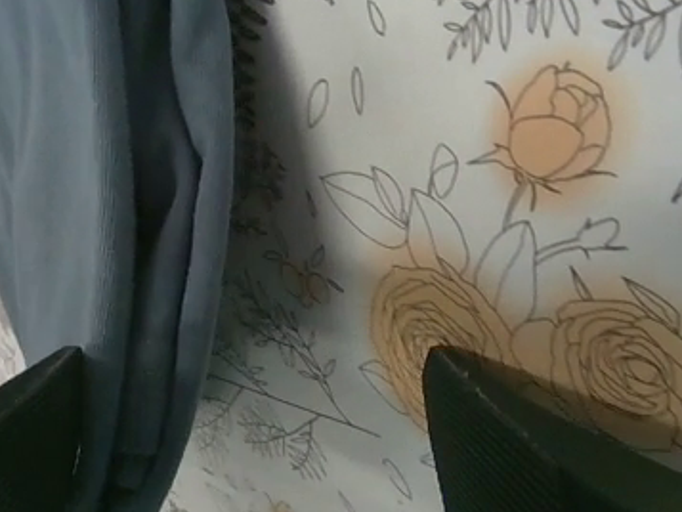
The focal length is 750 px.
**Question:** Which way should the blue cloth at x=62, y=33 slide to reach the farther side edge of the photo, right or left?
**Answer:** right

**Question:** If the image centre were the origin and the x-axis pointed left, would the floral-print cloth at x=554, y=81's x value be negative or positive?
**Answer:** negative

